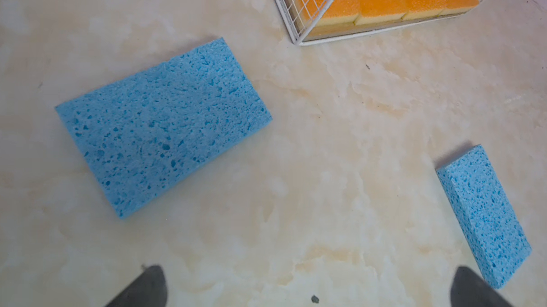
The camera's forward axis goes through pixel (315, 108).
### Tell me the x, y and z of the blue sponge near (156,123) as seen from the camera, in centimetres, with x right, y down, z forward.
[-10.2, 0.8, 20.5]

